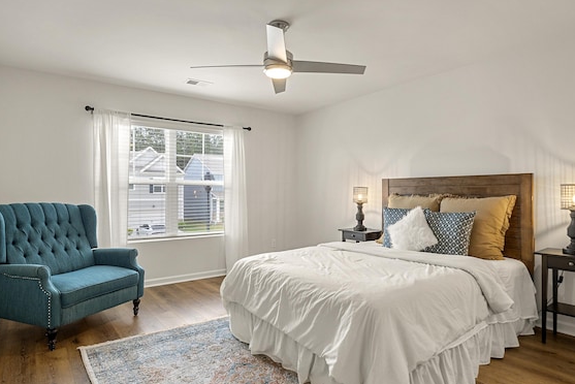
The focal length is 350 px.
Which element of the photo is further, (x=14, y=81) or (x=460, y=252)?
(x=14, y=81)

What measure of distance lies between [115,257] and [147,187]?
1.32 metres

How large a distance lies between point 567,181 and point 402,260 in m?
1.65

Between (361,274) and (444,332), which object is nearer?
(444,332)

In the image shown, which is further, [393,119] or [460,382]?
[393,119]

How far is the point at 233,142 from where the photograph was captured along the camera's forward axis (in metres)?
5.31

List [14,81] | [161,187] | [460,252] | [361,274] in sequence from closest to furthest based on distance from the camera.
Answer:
[361,274]
[460,252]
[14,81]
[161,187]

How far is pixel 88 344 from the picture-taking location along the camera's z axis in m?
2.89

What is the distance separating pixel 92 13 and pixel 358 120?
336 cm

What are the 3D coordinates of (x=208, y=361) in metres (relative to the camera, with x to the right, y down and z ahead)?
(-0.58, 1.25, 2.58)

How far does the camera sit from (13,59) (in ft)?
12.0

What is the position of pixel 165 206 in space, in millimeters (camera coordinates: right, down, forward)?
(-1687, 210, 4911)

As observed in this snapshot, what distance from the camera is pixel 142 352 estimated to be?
2727 millimetres

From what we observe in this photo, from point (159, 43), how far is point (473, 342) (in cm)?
348

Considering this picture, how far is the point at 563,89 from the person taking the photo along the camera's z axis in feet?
10.1

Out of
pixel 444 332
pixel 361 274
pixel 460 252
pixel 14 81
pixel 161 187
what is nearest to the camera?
pixel 444 332

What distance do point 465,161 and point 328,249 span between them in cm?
177

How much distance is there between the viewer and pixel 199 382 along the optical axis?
90.4 inches

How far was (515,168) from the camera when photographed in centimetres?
335

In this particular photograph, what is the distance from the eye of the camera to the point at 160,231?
16.0 feet

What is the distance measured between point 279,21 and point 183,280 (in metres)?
3.66

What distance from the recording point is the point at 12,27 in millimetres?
2943

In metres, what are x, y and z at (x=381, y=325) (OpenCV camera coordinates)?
(0.48, 0.68, 1.78)
